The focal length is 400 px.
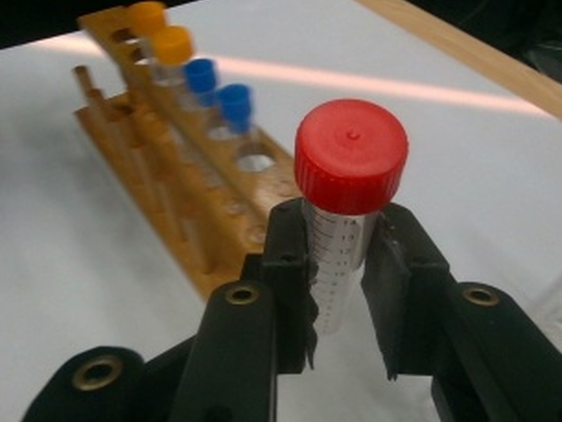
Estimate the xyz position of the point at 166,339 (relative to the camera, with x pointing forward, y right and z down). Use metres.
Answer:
(0.235, -0.066, 0.075)

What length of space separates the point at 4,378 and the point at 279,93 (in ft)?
0.99

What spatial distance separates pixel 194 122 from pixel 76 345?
0.473 ft

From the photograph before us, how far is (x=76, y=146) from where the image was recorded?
337 millimetres

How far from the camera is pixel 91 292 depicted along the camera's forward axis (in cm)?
25.4

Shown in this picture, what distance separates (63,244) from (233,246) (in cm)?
11.8

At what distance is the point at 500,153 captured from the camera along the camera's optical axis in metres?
0.34

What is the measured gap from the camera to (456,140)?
13.70 inches

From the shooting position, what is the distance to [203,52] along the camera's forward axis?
0.43 m

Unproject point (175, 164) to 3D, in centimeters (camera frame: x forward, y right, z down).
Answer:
(30.3, -7.8, -3.4)

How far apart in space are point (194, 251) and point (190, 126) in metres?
0.07

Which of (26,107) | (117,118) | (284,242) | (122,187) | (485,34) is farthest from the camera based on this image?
(485,34)

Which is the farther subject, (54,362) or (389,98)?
(389,98)

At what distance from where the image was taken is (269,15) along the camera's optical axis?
48.6 centimetres

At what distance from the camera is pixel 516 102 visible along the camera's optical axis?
38.5cm

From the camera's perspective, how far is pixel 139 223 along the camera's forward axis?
0.29 meters

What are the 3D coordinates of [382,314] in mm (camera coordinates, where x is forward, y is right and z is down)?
(85, 22, 22)

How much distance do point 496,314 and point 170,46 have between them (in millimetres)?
192

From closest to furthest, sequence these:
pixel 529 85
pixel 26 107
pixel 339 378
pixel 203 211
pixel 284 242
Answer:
pixel 284 242 → pixel 339 378 → pixel 203 211 → pixel 26 107 → pixel 529 85

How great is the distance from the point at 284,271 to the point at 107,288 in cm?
21.5

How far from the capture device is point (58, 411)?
51mm

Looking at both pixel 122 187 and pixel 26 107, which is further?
pixel 26 107

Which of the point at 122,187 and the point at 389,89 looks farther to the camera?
the point at 389,89
